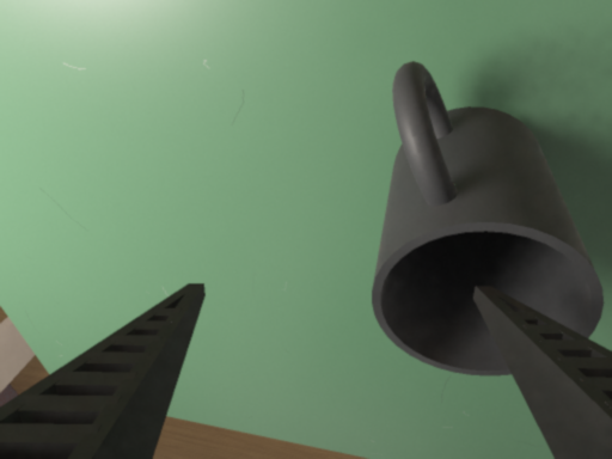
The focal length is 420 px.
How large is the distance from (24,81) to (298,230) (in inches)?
6.86

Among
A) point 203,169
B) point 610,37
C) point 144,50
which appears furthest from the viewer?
point 203,169

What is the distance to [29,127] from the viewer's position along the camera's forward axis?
25.3 cm

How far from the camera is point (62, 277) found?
33.7 centimetres

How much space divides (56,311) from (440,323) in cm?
34.1

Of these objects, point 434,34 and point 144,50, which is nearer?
point 434,34

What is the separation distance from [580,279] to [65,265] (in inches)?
13.23

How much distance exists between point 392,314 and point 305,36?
124 millimetres

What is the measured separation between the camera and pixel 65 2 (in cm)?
20.2

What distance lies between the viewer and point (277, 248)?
0.26m

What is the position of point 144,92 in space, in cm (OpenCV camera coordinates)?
(-8.5, -7.2, 22.0)

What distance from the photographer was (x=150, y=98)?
221 mm

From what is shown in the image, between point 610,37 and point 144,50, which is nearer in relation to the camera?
point 610,37

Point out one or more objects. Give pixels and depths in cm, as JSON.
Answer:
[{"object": "mug", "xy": [479, 200], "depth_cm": 12.5}]

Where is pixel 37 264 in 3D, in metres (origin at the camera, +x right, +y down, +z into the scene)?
(-0.214, 0.028, 0.335)

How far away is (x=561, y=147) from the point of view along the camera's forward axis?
0.608ft

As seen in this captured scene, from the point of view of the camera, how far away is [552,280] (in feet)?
0.51

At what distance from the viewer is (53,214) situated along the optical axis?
0.967 feet
